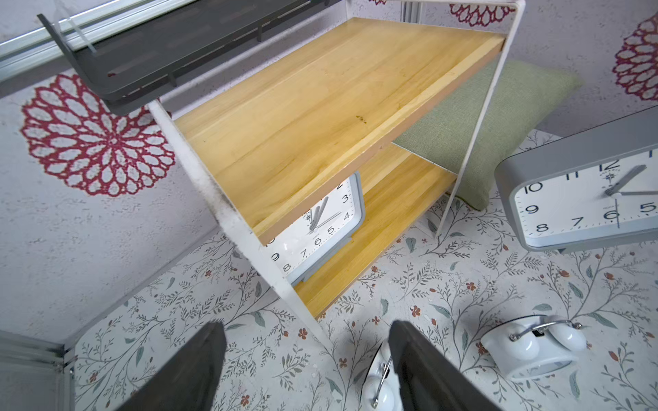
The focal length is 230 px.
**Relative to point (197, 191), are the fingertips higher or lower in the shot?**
lower

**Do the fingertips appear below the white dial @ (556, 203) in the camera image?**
yes

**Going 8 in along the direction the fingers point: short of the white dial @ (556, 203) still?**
no

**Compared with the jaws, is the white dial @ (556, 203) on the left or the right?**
right

